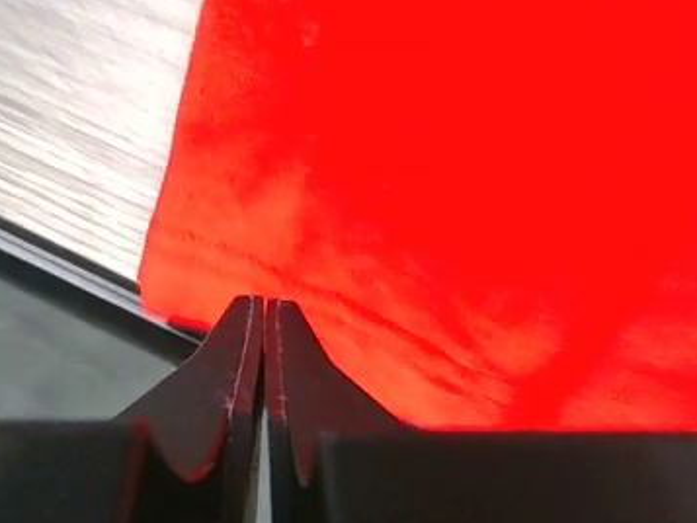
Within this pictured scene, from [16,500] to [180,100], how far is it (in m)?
0.162

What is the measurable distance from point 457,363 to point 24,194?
13.0cm

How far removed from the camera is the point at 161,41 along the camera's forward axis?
180 mm

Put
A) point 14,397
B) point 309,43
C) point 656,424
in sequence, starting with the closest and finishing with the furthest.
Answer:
point 309,43
point 656,424
point 14,397

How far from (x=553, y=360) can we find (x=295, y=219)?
2.77 inches

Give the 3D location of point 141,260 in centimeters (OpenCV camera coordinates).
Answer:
(-5.8, 0.0, 21.1)

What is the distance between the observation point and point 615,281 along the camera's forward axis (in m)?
0.176

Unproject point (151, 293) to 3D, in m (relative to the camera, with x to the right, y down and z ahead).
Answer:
(-0.056, 0.009, 0.215)

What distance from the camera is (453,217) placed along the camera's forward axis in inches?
6.98

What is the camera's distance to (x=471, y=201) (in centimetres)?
17.5

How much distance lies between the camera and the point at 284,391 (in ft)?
0.311

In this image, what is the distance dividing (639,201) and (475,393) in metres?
0.064

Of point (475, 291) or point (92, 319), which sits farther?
point (92, 319)

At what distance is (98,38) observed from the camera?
18.4 cm

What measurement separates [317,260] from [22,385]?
119 mm

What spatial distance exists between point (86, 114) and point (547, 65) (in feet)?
0.377

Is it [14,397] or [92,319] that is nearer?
[92,319]

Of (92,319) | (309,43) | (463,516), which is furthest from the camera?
(92,319)

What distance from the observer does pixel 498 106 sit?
0.164 meters

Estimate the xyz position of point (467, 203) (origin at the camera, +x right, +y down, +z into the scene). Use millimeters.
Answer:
(26, -13, 175)

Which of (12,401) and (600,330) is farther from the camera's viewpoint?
(12,401)

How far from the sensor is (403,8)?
159 millimetres

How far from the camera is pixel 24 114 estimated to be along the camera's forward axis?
20.0cm
